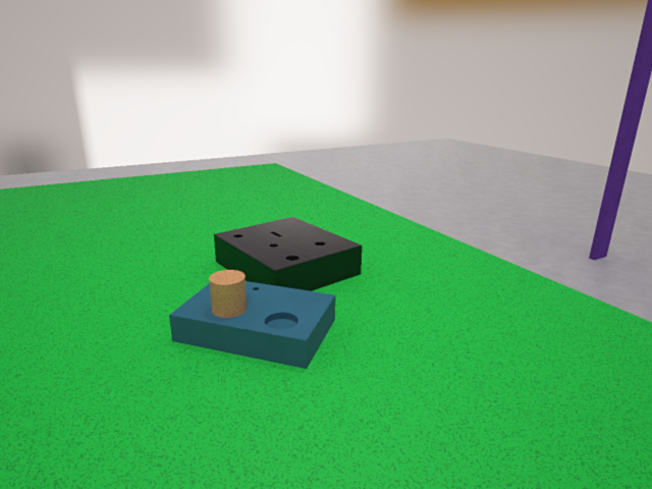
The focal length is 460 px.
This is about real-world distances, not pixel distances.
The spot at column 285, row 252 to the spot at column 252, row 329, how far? About 0.130 m
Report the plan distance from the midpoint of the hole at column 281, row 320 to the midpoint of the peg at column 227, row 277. About 0.046 m
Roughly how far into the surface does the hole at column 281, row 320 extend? About 0.006 m
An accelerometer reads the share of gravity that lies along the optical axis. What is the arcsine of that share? About 21 deg
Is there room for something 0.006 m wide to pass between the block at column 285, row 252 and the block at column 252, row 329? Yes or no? Yes
